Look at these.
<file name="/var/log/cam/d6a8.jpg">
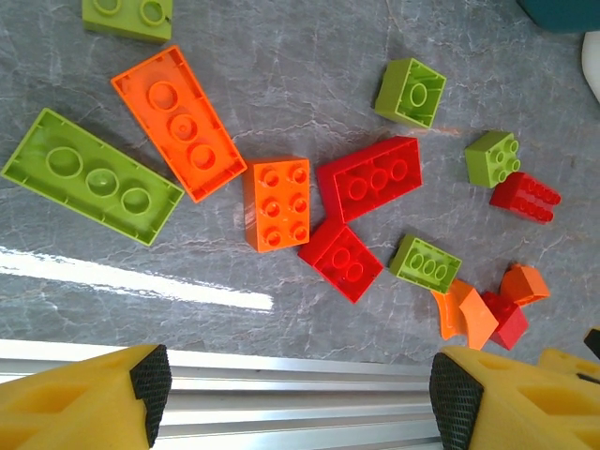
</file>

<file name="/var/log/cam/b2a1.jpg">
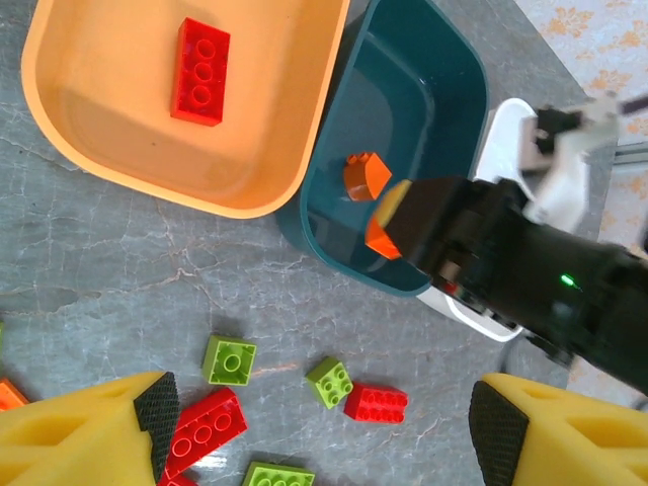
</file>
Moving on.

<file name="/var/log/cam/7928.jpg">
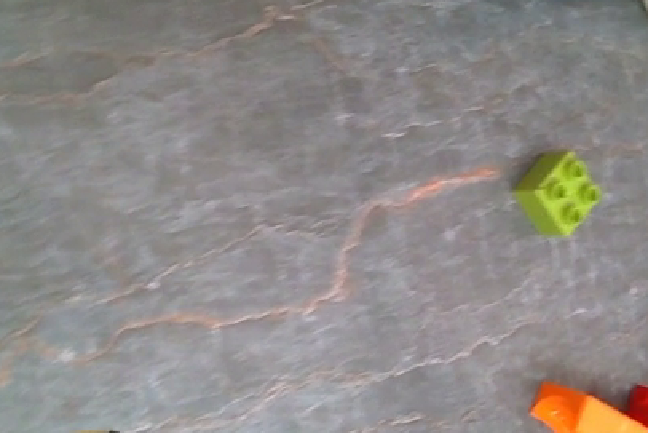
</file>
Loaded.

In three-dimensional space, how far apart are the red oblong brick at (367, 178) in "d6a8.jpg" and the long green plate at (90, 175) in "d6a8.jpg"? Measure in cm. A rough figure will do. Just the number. 14
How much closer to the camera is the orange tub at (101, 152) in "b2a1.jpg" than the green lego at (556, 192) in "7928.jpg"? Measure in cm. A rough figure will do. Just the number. 5
